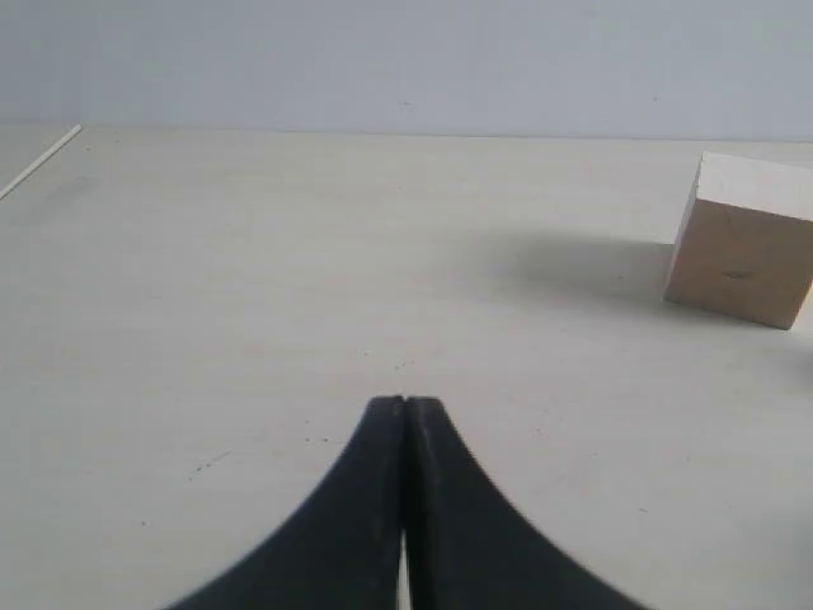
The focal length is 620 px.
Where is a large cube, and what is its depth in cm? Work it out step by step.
Position in the image: (742, 239)
Endpoints: (731, 318), (768, 161)
Apparent size = sqrt((768 - 731)^2 + (318 - 161)^2) = 161 px
Actual size ≈ 11.1 cm
Depth = focal length * actual size / apparent size = 620 * 11.1 / 161 = 42.7 cm
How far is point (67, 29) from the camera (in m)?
0.607
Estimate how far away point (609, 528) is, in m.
0.297
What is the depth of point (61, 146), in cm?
62.8
